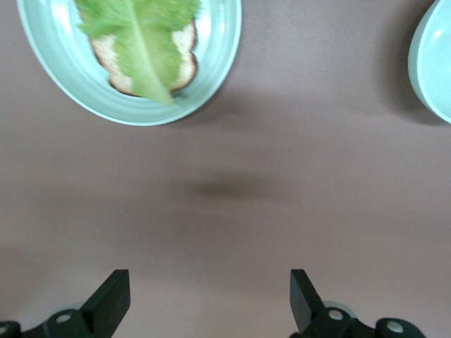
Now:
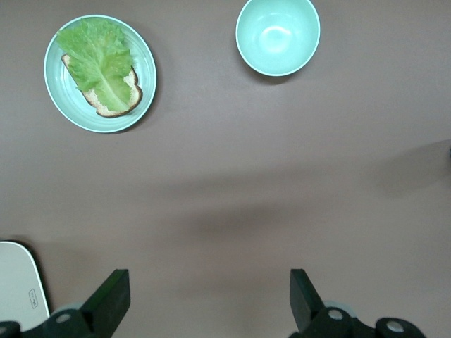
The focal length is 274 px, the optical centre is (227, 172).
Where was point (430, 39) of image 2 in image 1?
out of view
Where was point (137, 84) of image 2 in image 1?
[193, 51]
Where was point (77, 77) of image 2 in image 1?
[86, 4]
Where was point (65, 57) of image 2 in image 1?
out of view
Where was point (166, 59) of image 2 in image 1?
[259, 20]
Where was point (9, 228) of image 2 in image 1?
out of view
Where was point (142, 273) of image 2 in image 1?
[127, 312]
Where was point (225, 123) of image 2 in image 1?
[316, 158]
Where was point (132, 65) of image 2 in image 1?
[195, 13]
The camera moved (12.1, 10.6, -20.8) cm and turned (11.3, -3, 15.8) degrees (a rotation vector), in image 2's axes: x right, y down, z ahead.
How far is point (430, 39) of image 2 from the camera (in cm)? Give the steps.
Match in image 1: out of view, so can't triangulate
Depth by eye: about 47.8 cm
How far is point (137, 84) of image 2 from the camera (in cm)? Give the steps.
Match in image 1: (193, 51)
Lens distortion: small
With the camera's turn undone = (193, 51) rotated by (-11.3, 3, -15.8) degrees = (187, 122)
Disparity in x = 187 - 137 = 50 px
Pixels from centre = 187 - 227 = -40 px
Depth = (focal length * move right - pixels from centre * move ahead) / disparity = (274 * 12.1 - (-40) * (-20.8)) / 50 = (3315.4 - 832) / 50 = 2483.4 / 50 = 49.7 cm
